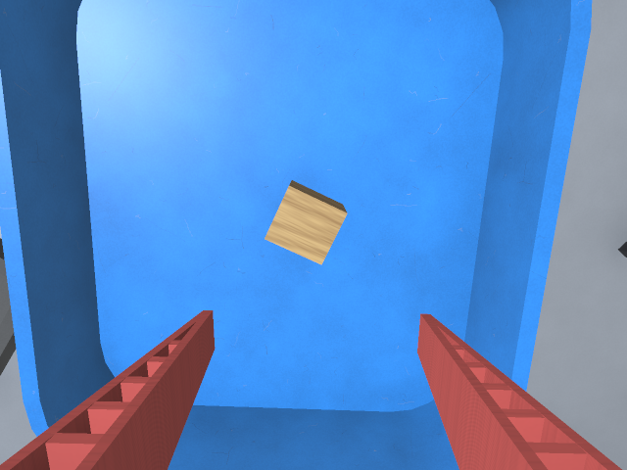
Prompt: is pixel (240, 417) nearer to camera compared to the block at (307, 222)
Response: no

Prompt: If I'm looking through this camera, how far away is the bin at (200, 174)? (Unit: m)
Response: 0.204

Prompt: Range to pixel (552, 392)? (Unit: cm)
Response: 23.6

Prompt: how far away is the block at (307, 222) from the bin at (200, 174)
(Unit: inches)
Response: 2.5

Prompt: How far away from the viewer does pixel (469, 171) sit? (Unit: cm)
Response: 20.4

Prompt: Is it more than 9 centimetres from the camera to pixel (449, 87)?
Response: yes

